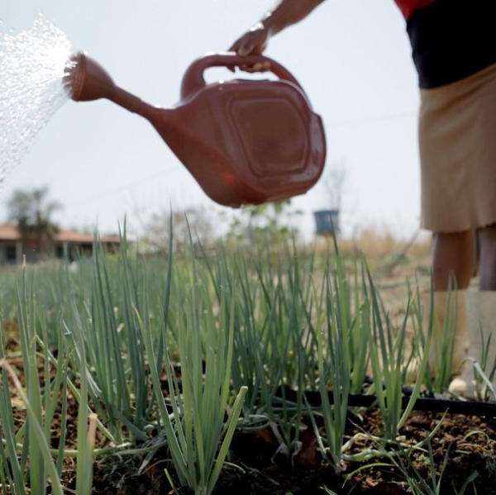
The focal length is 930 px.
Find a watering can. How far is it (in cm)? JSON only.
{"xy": [226, 129], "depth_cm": 194.8}
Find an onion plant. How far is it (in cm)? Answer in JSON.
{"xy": [392, 364], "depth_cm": 169.3}
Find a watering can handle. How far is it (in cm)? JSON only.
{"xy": [227, 60], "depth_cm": 208.5}
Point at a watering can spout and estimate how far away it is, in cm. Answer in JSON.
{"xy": [97, 84], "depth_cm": 185.1}
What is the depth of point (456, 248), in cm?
252.7
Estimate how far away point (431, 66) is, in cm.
235.3
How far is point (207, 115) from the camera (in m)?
1.941
